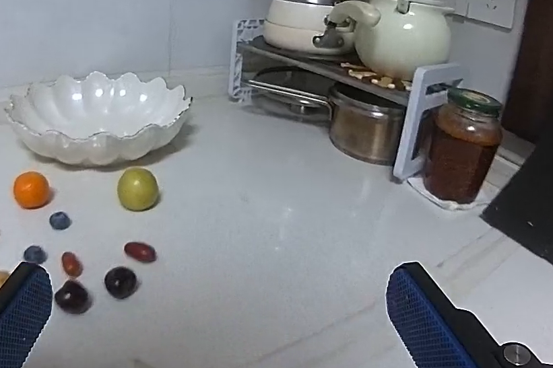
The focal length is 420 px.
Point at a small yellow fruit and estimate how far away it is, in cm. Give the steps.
Position in the image: (137, 188)
Edge pixels: (138, 167), (138, 210)
Apparent size = 210 - 167 = 43 px
Physical size ≈ 4.8 cm
Depth = focal length × physical size / apparent size = 420 × 4.8 / 43 = 46.9 cm
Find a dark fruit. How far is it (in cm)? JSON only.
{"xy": [121, 282], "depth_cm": 33.7}
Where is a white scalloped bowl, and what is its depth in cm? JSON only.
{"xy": [91, 121], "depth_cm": 67.9}
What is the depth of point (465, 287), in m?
0.356
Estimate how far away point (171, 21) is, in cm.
77.0
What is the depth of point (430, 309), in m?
0.085
